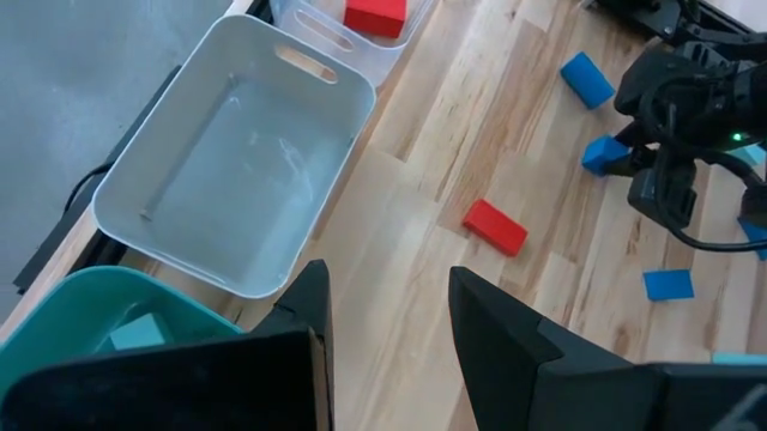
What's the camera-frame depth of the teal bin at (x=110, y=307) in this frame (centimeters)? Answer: Around 29.2 cm.
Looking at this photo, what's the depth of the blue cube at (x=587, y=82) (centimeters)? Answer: Around 44.1 cm.
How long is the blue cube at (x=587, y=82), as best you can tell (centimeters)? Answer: Around 6.1 cm.
